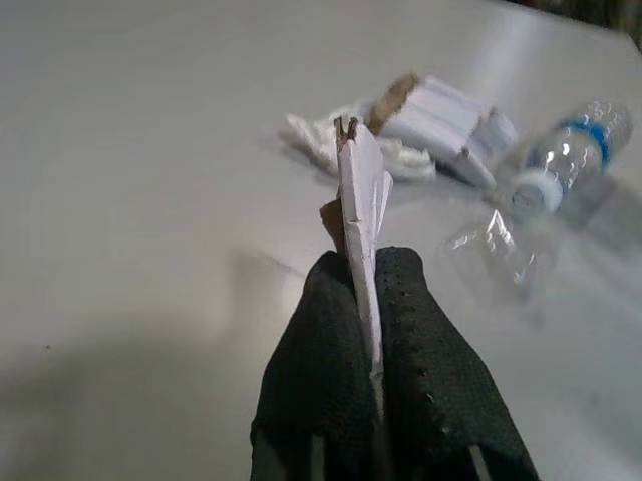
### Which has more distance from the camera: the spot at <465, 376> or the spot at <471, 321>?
the spot at <471, 321>

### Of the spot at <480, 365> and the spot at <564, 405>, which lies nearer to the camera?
the spot at <480, 365>

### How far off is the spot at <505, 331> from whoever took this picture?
199 millimetres

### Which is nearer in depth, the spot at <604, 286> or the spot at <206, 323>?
the spot at <206, 323>

